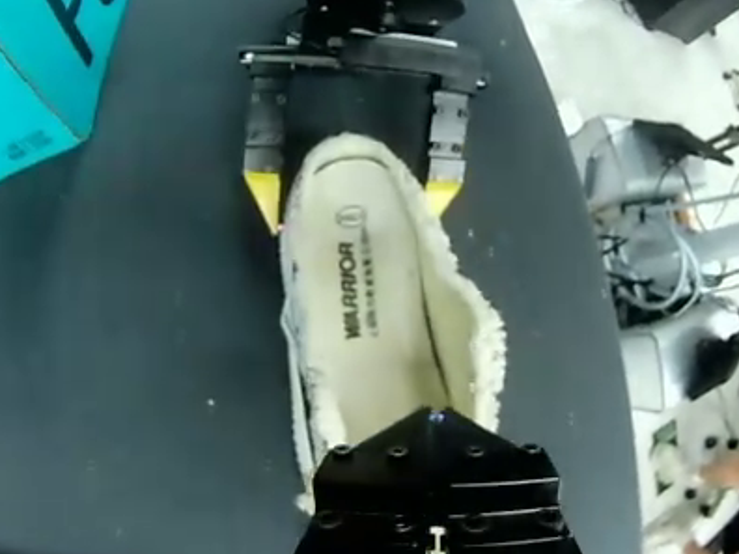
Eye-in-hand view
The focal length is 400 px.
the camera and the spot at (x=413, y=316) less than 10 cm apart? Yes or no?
no
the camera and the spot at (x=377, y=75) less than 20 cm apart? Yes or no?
no
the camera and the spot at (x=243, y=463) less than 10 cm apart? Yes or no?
no
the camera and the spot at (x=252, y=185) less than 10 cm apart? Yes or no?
no
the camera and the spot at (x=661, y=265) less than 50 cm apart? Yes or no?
no
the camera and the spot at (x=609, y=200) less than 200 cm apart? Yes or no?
yes
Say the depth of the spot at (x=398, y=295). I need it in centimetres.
Approximately 20.4 cm.
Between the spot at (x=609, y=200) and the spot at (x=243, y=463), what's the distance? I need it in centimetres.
It comes to 98.3 cm.
